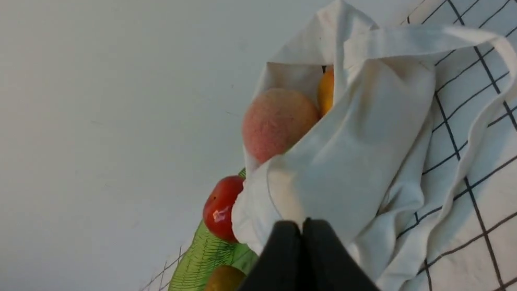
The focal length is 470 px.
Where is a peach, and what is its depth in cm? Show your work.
Pixel: (275, 121)
Opposite edges: (243, 141), (310, 99)
Apparent size = √((310 − 243)² + (141 − 99)²) = 79 px
Actual size ≈ 7.3 cm
Distance from the camera = focal length × actual size ÷ apparent size = 470 × 7.3 ÷ 79 = 43.4 cm
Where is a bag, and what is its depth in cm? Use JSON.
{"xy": [360, 155], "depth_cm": 34.2}
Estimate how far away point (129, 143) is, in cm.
69.7
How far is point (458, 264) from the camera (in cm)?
31.3
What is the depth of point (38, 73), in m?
0.626
